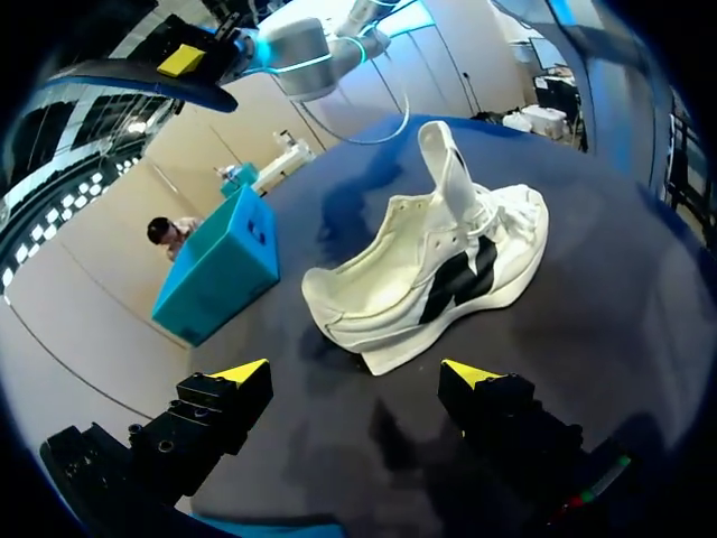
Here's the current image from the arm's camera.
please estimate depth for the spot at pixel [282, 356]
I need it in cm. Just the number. 31.7
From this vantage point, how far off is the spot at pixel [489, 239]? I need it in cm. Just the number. 18.7
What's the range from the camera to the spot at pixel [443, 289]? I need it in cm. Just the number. 18.3
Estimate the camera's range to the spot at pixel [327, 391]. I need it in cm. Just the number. 25.0
